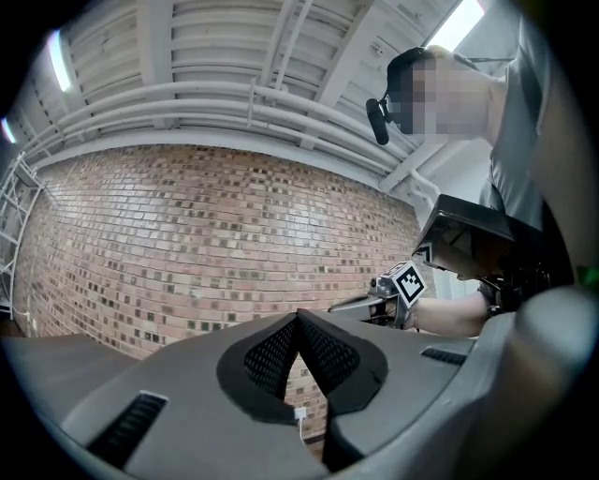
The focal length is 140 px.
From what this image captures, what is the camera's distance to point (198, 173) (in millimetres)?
917

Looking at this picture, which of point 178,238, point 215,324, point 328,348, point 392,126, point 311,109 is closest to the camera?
point 328,348

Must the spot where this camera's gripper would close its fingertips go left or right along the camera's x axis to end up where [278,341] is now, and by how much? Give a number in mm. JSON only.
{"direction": "left", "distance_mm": 21}

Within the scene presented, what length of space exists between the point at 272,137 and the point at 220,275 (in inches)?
64.03

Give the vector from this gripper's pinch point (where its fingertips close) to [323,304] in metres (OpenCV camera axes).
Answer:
(0.150, 0.391, 0.777)

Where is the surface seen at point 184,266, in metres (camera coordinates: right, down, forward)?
(-0.672, 0.169, 0.684)

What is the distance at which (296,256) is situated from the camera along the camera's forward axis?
0.95 meters

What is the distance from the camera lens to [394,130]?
4.531 ft

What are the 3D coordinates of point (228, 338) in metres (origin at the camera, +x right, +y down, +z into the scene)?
(-0.038, 0.054, 0.061)

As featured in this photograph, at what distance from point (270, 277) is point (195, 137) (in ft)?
4.93

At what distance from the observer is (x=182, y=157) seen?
91.0cm

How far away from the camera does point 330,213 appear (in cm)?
120.2

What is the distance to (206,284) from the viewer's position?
0.70 m

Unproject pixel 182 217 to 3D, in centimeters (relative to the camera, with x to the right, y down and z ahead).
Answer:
(-77.0, -13.2, 77.1)

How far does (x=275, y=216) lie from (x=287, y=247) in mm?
247

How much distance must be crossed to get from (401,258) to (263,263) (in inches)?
56.49

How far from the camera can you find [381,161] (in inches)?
58.25

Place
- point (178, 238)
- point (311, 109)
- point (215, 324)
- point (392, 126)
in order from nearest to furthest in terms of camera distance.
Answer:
point (215, 324)
point (178, 238)
point (311, 109)
point (392, 126)

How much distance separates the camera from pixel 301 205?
112.4cm

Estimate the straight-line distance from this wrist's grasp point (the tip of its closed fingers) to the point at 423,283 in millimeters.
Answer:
259

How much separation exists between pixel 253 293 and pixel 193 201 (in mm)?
754

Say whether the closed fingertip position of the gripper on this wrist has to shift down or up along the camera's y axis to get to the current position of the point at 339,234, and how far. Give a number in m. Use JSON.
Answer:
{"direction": "up", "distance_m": 0.079}

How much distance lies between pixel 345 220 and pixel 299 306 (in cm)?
82.2

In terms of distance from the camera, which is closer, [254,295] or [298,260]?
[254,295]

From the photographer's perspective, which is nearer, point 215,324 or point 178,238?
point 215,324

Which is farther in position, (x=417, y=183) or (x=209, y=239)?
(x=417, y=183)

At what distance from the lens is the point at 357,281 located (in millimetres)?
1040
